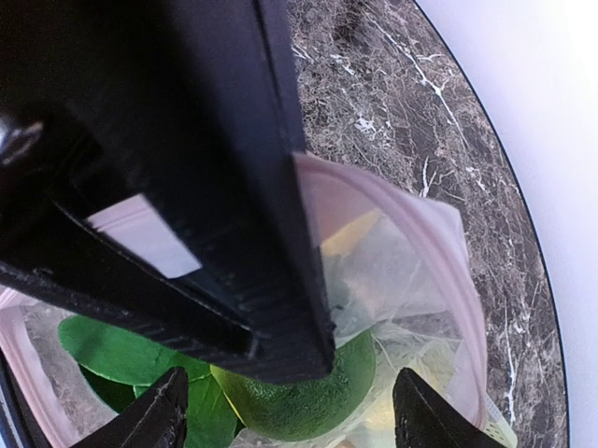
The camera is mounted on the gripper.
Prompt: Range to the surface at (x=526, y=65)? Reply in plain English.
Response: 362 millimetres or so.

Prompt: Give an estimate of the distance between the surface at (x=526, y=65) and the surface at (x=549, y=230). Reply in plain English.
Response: Roughly 268 millimetres in a straight line.

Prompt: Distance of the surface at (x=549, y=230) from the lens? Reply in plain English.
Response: That's 408 millimetres.

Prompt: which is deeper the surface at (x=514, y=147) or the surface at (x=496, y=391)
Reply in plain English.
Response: The surface at (x=514, y=147) lies farther out.

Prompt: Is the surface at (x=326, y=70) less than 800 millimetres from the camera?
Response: yes

